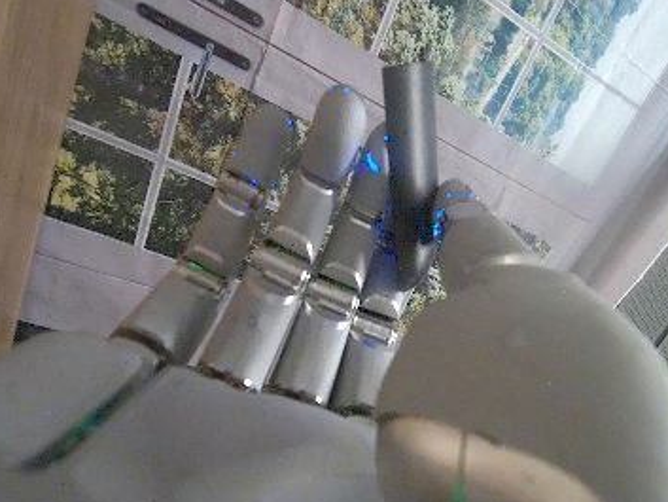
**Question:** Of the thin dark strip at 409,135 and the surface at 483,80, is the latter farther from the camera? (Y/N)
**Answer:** Y

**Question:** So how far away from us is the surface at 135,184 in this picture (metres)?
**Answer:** 0.554 metres

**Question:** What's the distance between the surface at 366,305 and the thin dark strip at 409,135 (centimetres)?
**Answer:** 4.8 centimetres

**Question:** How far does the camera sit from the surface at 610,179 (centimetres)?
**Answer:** 64.6 centimetres

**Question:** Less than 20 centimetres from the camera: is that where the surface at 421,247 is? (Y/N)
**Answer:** Y

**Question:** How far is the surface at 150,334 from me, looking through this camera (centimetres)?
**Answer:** 9.5 centimetres

